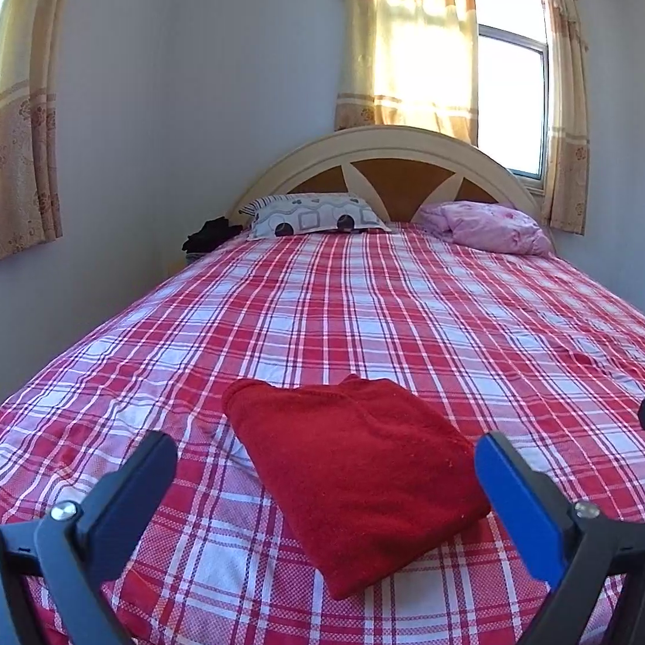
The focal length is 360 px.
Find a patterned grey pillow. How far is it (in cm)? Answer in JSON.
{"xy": [280, 213], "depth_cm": 146.5}
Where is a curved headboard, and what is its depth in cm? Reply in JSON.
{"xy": [400, 168], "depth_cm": 177.6}
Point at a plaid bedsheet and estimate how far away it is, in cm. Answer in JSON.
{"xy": [517, 346], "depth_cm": 63.2}
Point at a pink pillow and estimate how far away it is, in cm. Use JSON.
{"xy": [504, 229], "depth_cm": 143.1}
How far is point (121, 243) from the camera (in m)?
1.645
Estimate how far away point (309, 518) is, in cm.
24.9
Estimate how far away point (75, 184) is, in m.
1.208
